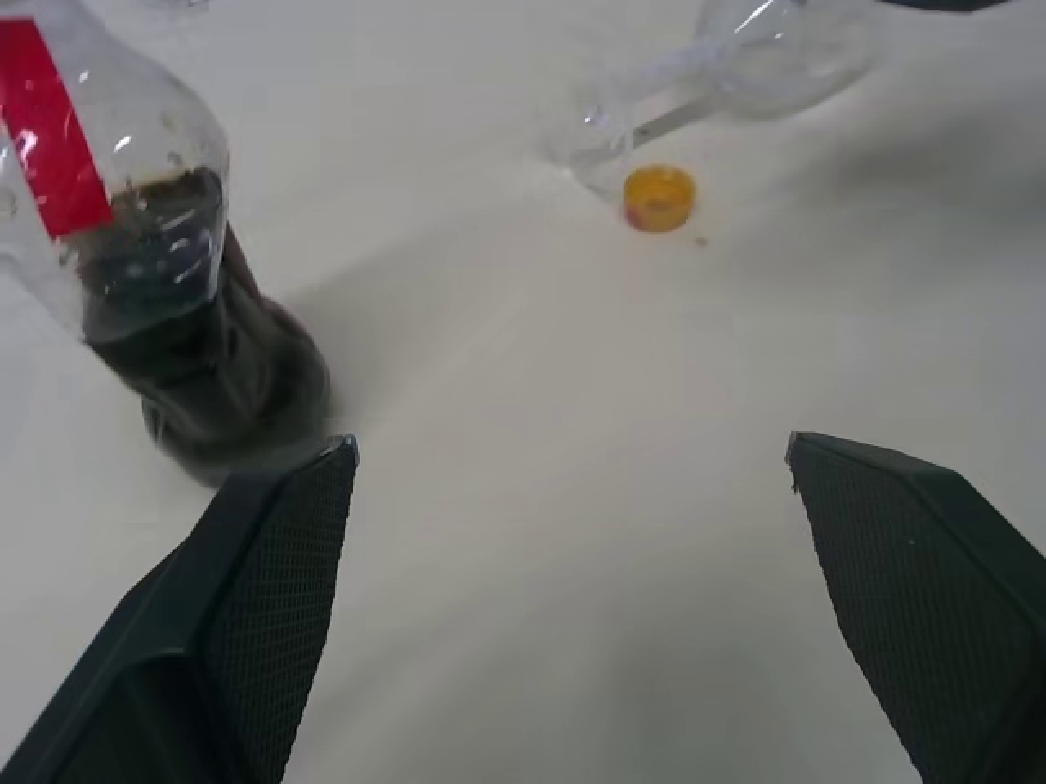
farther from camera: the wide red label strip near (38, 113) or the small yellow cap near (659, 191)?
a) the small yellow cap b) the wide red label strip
a)
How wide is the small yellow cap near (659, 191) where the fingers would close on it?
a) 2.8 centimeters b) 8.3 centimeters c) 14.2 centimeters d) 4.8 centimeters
a)
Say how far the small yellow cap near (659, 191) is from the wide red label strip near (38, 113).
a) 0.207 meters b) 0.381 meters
a)
